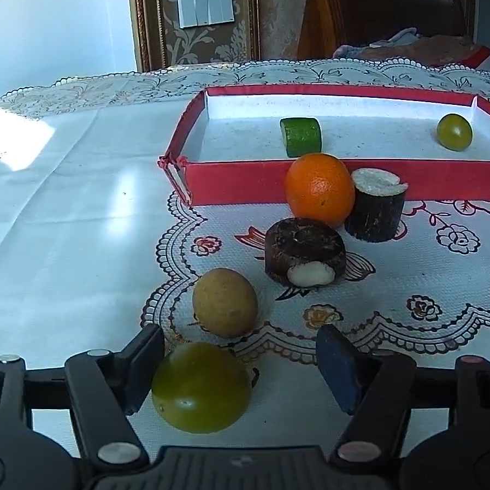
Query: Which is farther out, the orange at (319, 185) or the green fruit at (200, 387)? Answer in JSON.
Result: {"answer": "orange"}
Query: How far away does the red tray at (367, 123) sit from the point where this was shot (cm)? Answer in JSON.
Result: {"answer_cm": 39.0}
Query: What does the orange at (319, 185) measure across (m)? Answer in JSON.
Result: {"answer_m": 0.039}
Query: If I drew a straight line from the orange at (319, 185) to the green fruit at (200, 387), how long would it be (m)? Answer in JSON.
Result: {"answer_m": 0.129}
